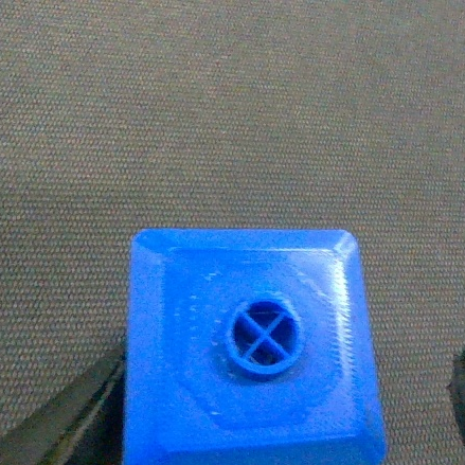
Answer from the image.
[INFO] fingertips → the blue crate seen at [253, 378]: 32 mm
